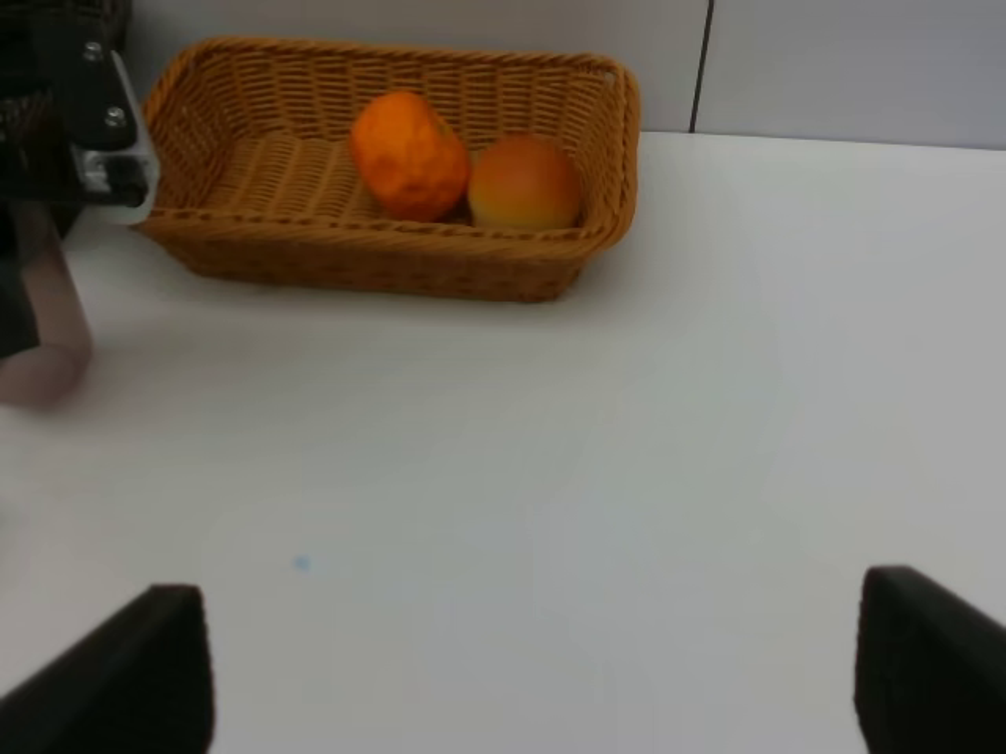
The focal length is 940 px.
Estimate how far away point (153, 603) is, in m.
0.111
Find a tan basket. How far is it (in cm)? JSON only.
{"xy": [263, 200], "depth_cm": 60.1}
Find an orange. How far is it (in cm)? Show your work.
Pixel: (411, 157)
Edge pixels: (367, 106), (450, 209)
Apparent span = √((450 − 367)² + (209 − 106)²) = 132 px
Physical span ≈ 7.3 cm
Distance = focal length × physical span ÷ apparent span = 940 × 7.3 ÷ 132 = 52.0 cm
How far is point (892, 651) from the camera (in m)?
0.115
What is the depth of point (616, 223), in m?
0.487
